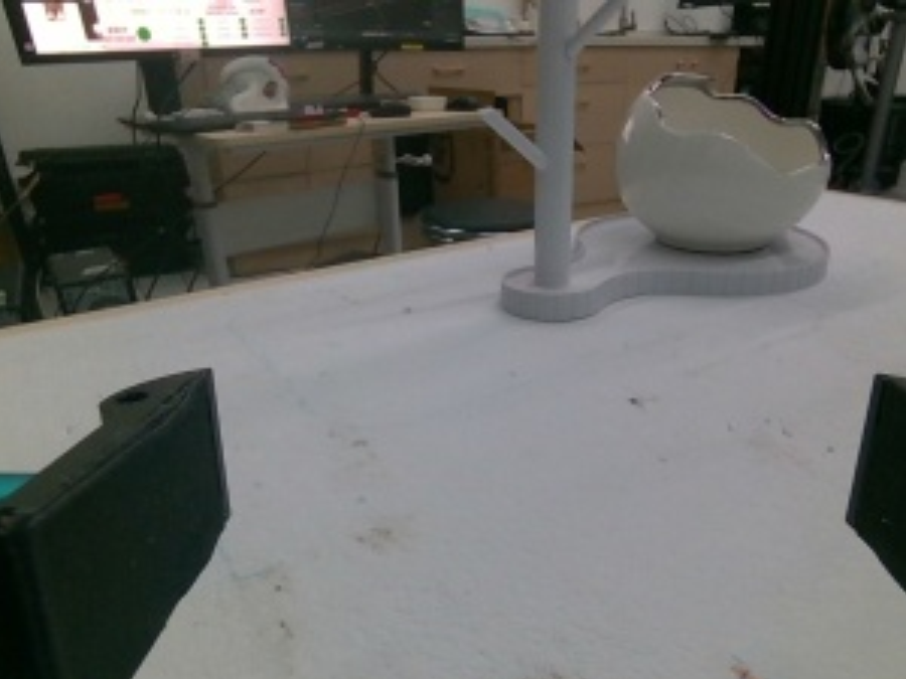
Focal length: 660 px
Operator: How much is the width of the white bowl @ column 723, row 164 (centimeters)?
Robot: Maybe 12 cm.
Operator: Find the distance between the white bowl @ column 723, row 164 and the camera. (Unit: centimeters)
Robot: 38 cm.
